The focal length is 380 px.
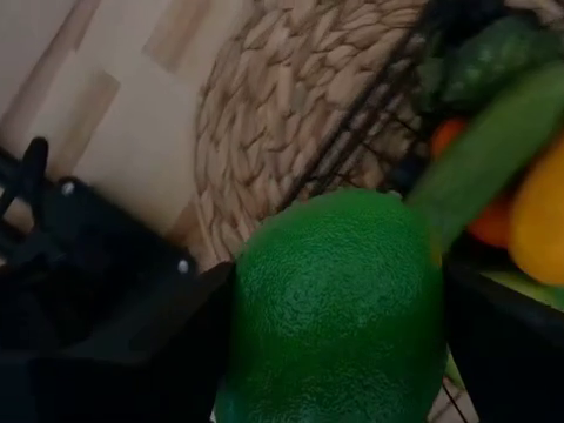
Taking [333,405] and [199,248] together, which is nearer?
[333,405]

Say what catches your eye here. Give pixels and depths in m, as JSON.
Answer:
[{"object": "green lime", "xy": [329, 311], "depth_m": 0.085}]

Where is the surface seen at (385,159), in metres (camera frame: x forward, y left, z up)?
(0.286, -0.079, 0.040)

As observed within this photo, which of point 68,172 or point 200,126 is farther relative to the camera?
point 68,172

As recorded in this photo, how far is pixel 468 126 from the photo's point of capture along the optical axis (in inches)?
6.71

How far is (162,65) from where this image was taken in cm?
29.8

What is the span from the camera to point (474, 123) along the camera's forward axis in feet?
0.549

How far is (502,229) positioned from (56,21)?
1.123 feet

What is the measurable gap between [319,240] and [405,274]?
22 mm

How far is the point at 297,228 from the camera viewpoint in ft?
0.315

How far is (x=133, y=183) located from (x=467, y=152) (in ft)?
0.846

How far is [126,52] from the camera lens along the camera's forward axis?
0.979 feet

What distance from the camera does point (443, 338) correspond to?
0.094m

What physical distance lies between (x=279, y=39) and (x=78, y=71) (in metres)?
0.161

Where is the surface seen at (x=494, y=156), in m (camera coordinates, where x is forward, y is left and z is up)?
(0.162, -0.093, 0.024)

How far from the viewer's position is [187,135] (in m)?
0.308

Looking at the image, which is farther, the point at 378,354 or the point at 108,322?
the point at 108,322

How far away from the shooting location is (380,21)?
264 millimetres
